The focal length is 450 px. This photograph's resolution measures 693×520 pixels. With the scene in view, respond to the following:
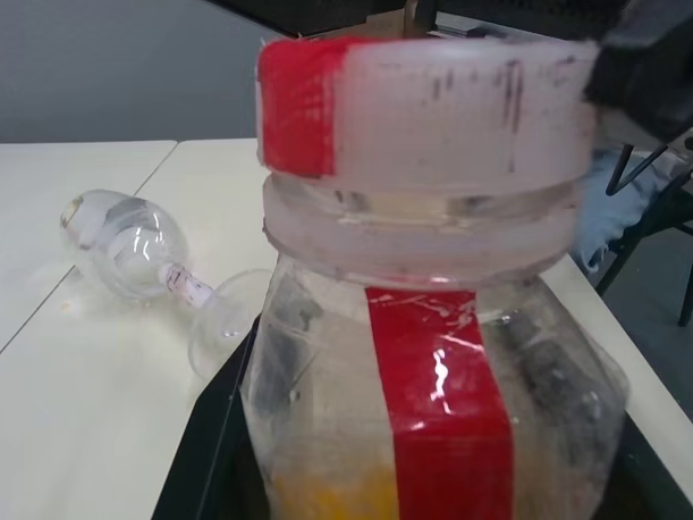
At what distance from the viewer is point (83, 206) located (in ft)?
1.000

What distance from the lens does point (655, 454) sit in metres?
0.064

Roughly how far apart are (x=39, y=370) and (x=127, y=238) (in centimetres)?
9.7

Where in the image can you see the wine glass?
(135, 245)

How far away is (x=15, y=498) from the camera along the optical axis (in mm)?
210

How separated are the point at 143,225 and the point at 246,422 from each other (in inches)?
10.53

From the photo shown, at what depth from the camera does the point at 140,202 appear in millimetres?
305

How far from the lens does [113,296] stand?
0.333 m

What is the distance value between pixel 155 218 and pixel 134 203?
1.8cm

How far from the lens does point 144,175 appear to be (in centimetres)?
51.9

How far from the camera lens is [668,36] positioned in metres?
0.076

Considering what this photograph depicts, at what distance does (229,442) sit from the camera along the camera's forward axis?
2.45 inches

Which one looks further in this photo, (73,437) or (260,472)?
(73,437)

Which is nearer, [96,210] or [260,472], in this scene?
[260,472]

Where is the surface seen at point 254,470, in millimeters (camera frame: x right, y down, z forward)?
(-13, 30, 64)

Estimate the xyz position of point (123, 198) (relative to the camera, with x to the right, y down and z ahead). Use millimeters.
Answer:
(-153, -43, 308)

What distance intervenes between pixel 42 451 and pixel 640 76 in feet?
0.954
